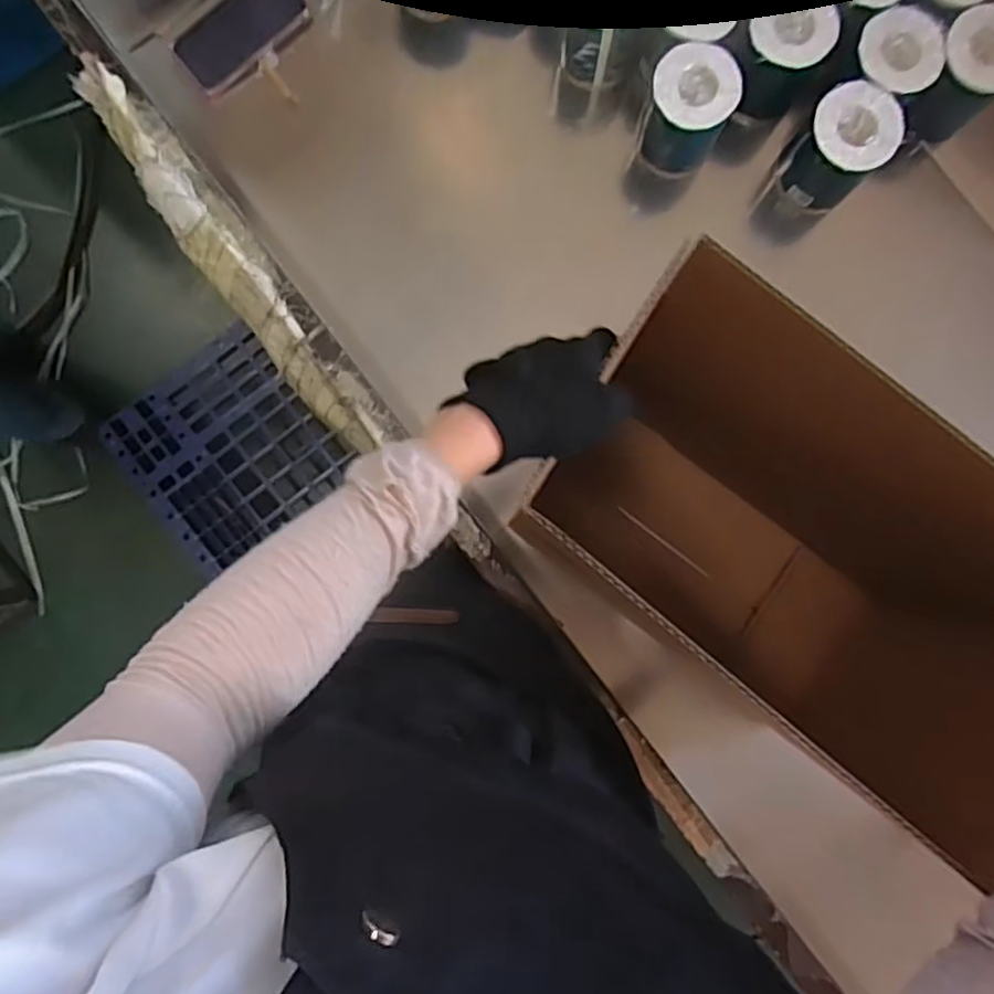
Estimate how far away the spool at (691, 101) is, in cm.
80.0
